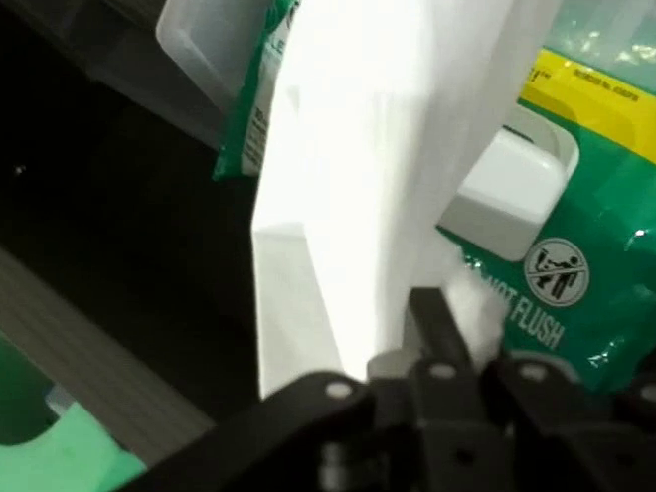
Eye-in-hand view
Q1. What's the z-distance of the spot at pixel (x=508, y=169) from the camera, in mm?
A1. Roughly 295 mm.

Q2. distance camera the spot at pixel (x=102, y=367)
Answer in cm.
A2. 25.1 cm or so.

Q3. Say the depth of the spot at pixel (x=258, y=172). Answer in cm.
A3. 38.4 cm.

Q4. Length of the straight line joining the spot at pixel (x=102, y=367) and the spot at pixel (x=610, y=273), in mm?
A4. roughly 202 mm

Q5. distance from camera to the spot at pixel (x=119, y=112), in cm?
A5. That's 71.9 cm.

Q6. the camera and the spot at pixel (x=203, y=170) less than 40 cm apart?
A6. no

